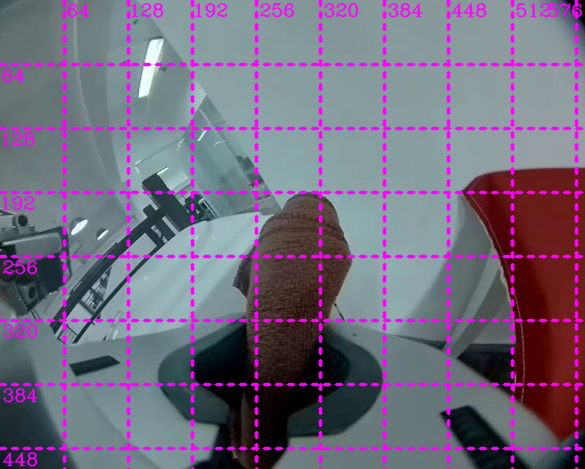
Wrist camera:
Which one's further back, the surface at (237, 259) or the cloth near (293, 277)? the surface at (237, 259)
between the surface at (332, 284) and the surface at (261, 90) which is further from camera the surface at (261, 90)
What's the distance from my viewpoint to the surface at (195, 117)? 257.4 cm
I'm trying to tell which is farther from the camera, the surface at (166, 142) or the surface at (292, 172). the surface at (166, 142)
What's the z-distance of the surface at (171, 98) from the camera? 222.0 cm
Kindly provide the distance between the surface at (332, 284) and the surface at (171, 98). 425.2 cm
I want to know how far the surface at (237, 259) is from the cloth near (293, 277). 9.6 cm
